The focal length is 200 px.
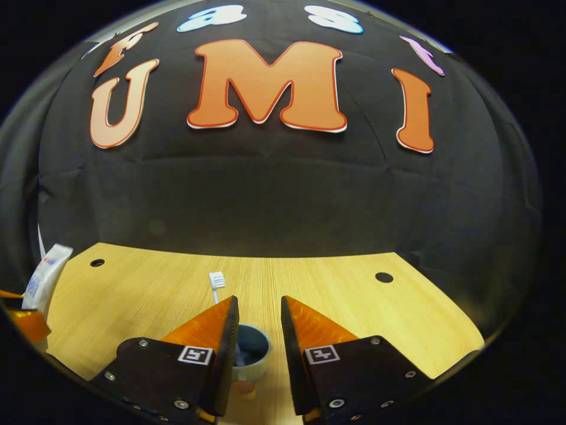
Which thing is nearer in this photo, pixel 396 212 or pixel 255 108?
pixel 255 108

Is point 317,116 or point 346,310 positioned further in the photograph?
point 317,116

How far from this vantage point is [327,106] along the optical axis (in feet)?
1.156

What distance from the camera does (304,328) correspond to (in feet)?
0.305

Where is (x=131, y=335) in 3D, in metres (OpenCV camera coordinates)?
(-0.242, 0.234, 0.172)

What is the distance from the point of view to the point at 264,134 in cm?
37.8

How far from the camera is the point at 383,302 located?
0.329 metres

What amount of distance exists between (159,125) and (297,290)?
21.14 inches

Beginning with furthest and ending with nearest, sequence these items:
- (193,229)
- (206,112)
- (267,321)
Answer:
(193,229), (206,112), (267,321)

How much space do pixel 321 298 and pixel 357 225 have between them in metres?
0.244

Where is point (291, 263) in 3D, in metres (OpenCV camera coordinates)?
(0.024, 0.155, 0.491)

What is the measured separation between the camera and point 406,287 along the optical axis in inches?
14.54

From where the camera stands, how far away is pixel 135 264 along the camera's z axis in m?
0.386

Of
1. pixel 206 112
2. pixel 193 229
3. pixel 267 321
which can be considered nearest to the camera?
pixel 267 321

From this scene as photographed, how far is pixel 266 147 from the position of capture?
390 millimetres

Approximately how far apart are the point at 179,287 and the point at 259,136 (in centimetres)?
41.2

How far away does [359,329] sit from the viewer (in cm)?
25.9

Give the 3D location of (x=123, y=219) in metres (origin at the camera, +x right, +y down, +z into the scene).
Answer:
(-0.481, 0.022, 0.432)

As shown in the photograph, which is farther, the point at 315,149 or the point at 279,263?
the point at 279,263

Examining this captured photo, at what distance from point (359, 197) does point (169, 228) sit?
515 mm

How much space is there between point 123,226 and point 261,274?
0.459 m

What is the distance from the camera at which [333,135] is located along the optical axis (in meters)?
0.387

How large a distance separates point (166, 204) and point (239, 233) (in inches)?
8.47
